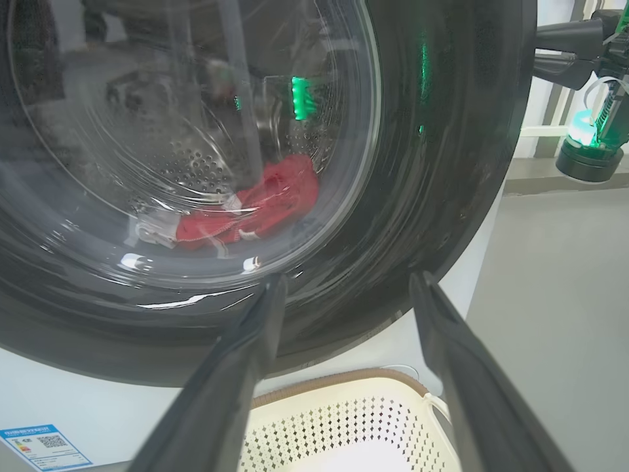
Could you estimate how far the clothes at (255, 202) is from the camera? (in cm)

About 35.9 centimeters from the camera.

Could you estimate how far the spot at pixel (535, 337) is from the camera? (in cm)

About 60.8 centimeters from the camera.

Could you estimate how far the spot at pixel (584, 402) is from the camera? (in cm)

About 49.7 centimeters from the camera.

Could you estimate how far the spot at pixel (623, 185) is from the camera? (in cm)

About 116.3 centimeters from the camera.

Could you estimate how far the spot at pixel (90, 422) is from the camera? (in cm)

About 39.6 centimeters from the camera.

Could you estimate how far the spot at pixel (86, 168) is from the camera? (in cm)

About 32.5 centimeters from the camera.

